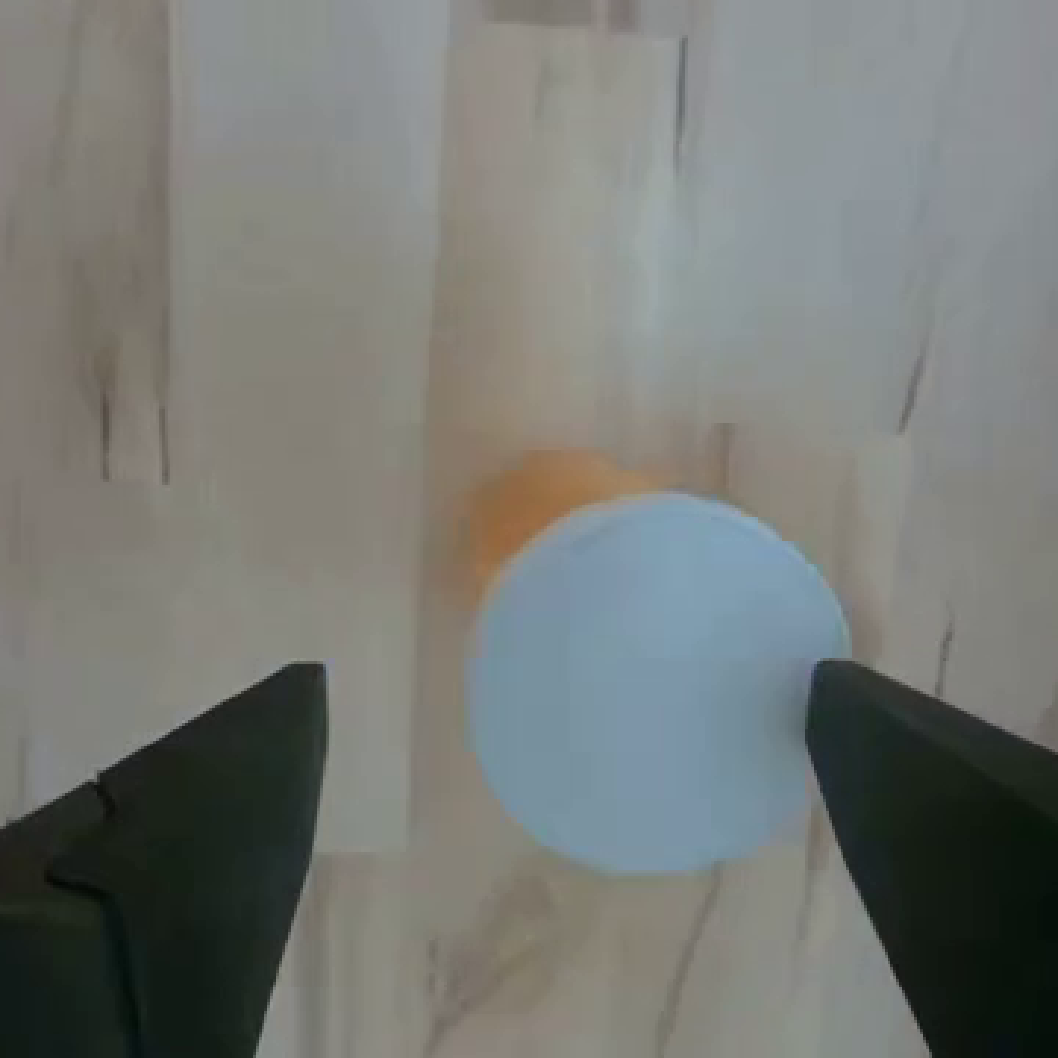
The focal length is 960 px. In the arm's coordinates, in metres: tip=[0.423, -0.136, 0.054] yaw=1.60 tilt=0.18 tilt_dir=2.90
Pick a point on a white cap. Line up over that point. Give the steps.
White cap: at (662, 621)
Where the gripper would land: (570, 696)
Error right in the picture ≈ 0.005 m
Error up in the picture ≈ 0.015 m
Picture right, in the arm's axes = (cos(yaw), sin(yaw)) = (cos(1.60), sin(1.60)) = (-0.029, 1.000)
Picture up, in the arm's axes = (-sin(yaw), cos(yaw)) = (-1.000, -0.029)
Move = error right × picture right + error up × picture up = 0.005 × (-0.029, 1.000) + 0.015 × (-1.000, -0.029) = (-0.015, 0.005) m
New position = tip + move = (0.423, -0.136) + (-0.015, 0.005) = (0.408, -0.131) m
Distance to move = √((-0.015)² + 0.005²) = 0.016 m
Lined up before the move (within 0.02 m)? 0.016 < 0.02, so yes
